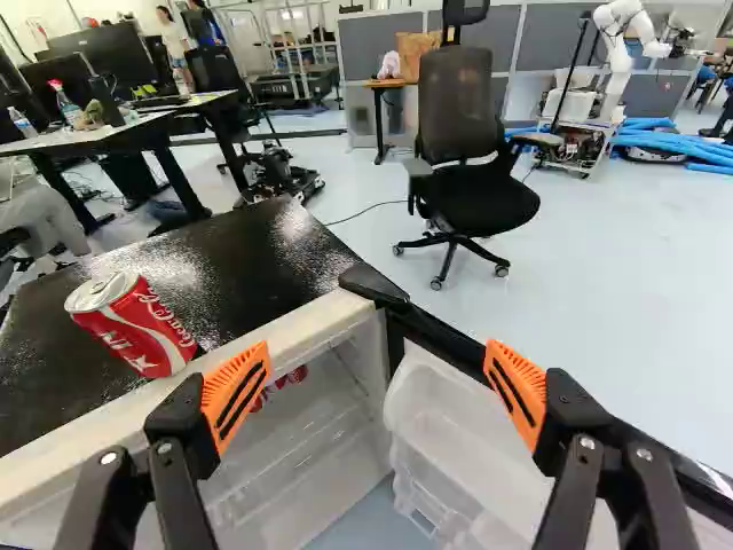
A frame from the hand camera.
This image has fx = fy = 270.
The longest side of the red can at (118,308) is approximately 0.107 m.
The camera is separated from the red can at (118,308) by 0.216 m.
